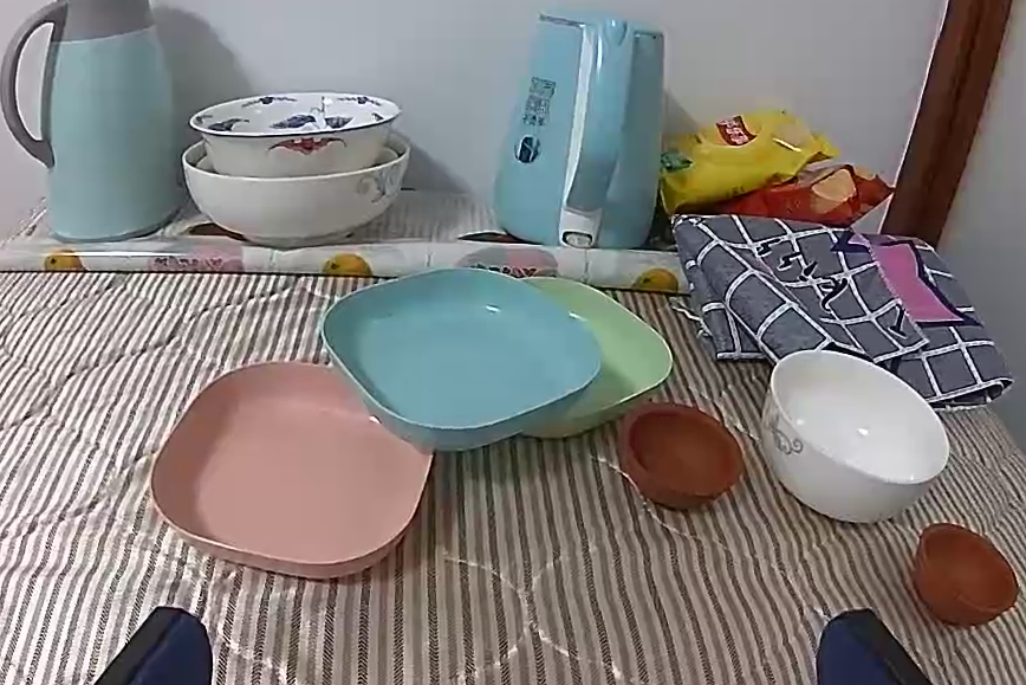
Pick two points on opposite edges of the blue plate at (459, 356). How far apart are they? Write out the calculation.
Real size ≈ 13.4 cm
Edge pixels: (358, 388), (574, 316)
Apparent size = √((574 − 358)² + (388 − 316)²) = 228 px
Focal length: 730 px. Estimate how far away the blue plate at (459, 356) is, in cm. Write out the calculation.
Distance = focal length × real size ÷ apparent size = 730 × 13.4 ÷ 228 = 42.9 cm
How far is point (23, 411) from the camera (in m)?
0.391
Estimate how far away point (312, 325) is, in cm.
49.8
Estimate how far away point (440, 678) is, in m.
0.303
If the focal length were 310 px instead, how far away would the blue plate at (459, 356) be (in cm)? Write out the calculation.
Distance = focal length × real size ÷ apparent size = 310 × 13.4 ÷ 228 = 18.2 cm
